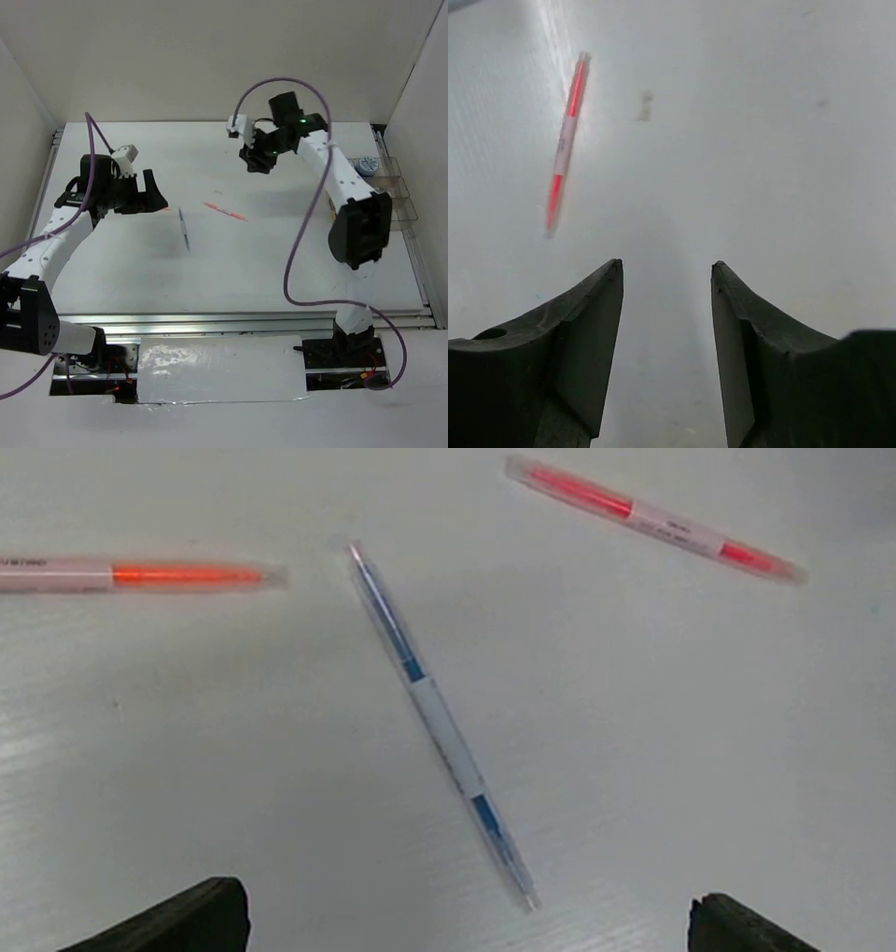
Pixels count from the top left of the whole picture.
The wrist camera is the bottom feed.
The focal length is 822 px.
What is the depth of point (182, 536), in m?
0.263
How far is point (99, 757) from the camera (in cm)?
25.8
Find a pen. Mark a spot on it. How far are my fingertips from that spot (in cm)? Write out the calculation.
Where the fingertips would meet: at (462, 905), depth ≈ 14.9 cm
Pen: at (441, 721), depth ≈ 30.4 cm
Forward = object depth - fingertip depth = 30.4 - 14.9 = 15.5 cm
Right of the fingertips ≈ -1.4 cm
Down from the fingertips ≈ -5.1 cm
Distance = √(forward² + right² + down²) = √(15.5² + (-1.4)² + (-5.1)²) = 16.4 cm
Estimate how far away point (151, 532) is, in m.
0.259
